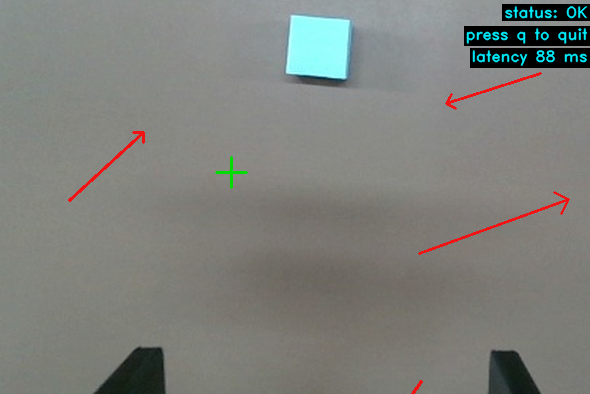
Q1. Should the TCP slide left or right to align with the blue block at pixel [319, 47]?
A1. left

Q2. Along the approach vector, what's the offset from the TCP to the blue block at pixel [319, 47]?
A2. around 41 centimetres

